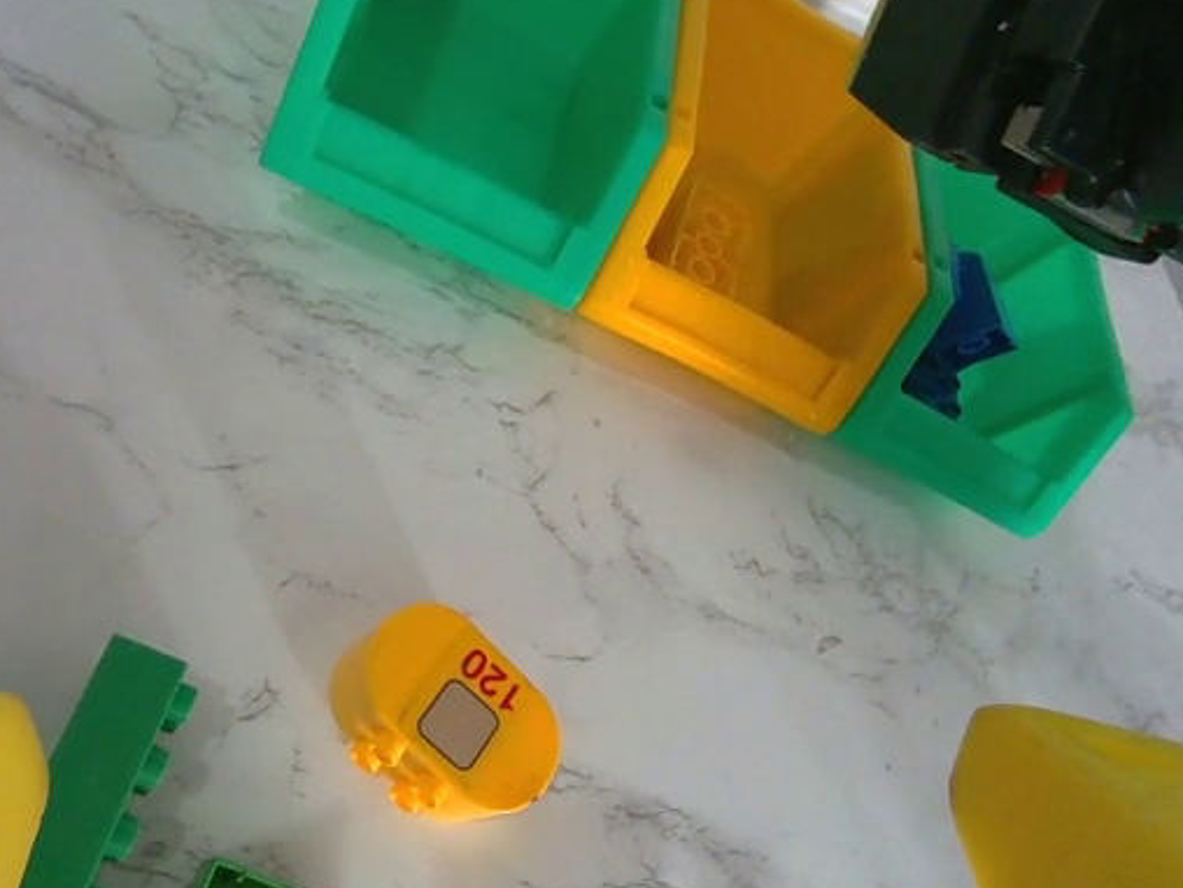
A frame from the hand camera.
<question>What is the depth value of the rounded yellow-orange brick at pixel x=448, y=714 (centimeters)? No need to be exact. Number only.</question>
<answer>24</answer>
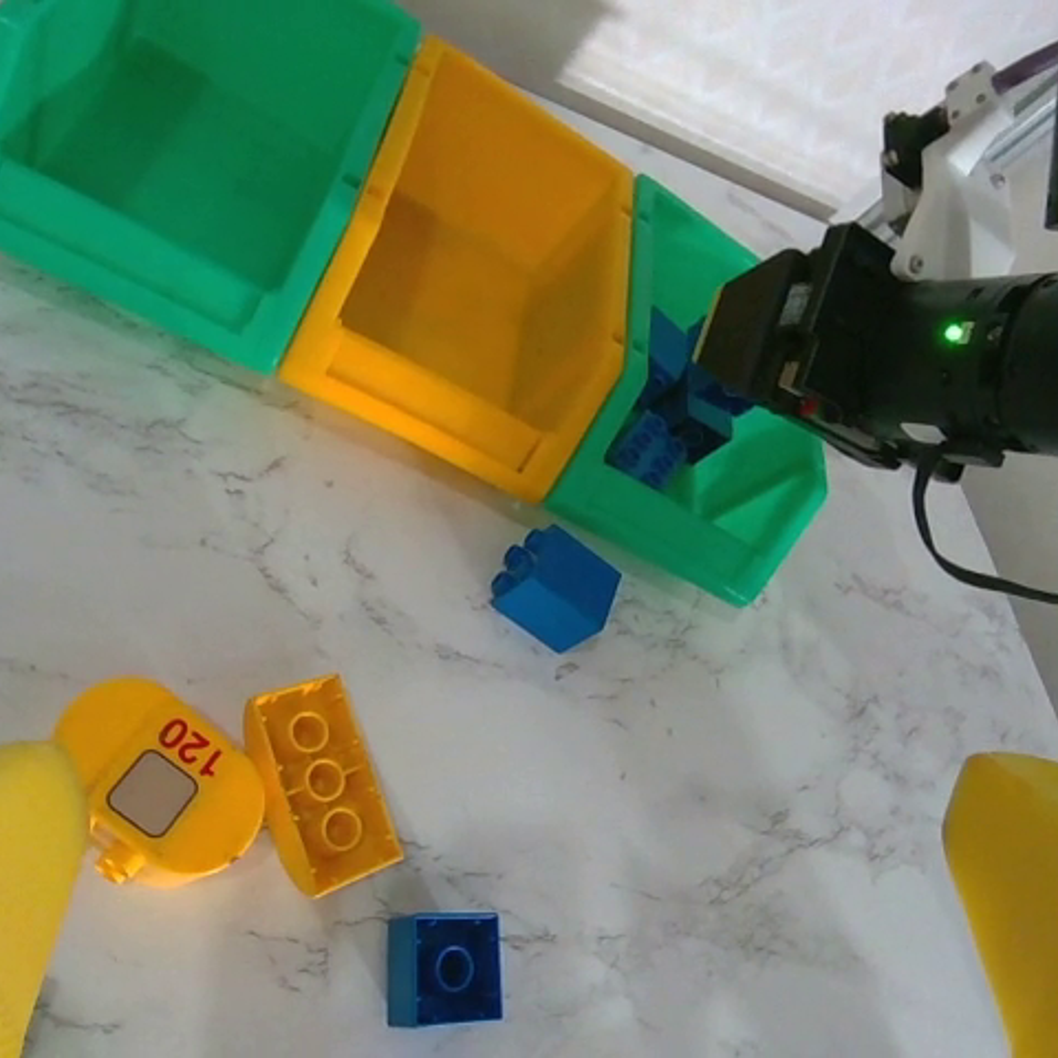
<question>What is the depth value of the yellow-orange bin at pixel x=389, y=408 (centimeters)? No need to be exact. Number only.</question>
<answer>34</answer>
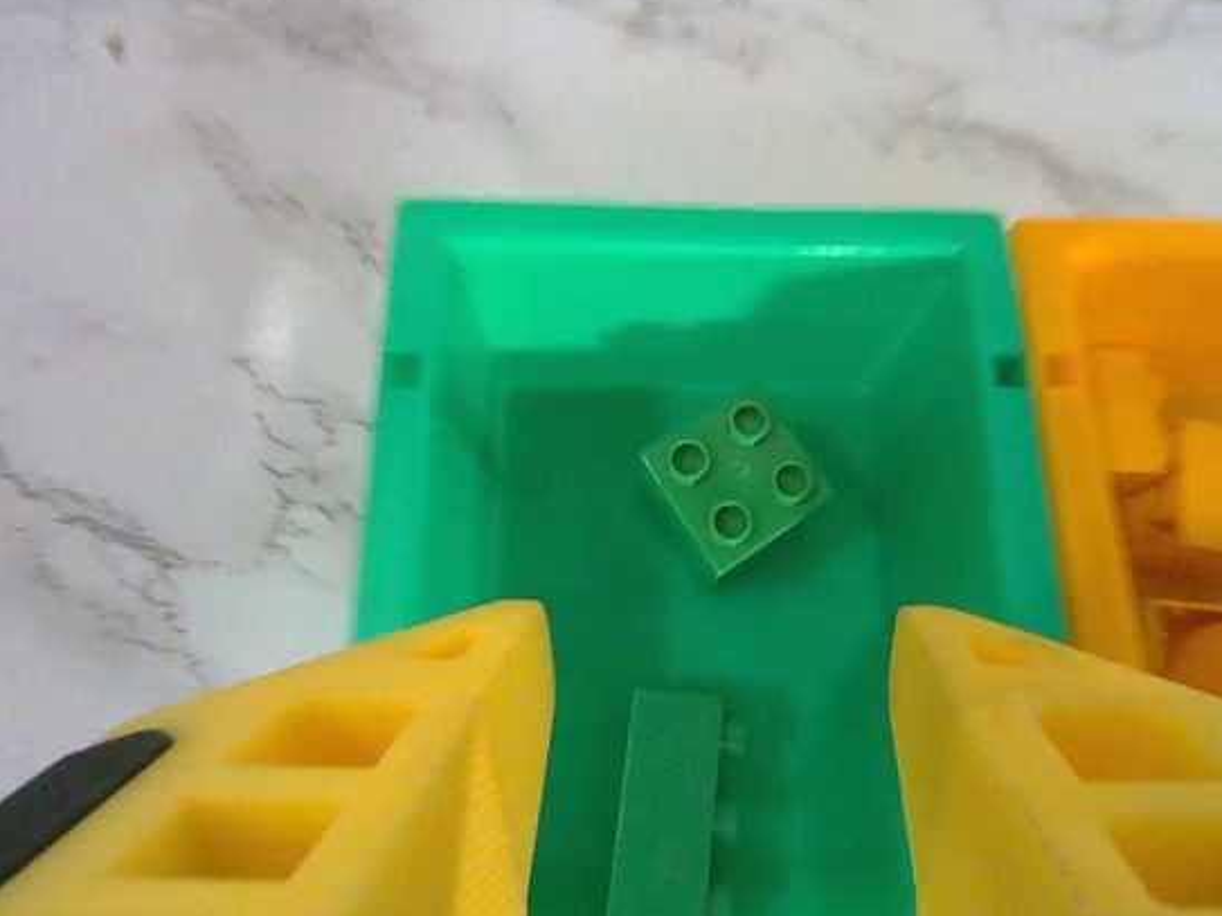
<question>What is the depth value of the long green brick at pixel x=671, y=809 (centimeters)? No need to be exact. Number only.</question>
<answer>18</answer>
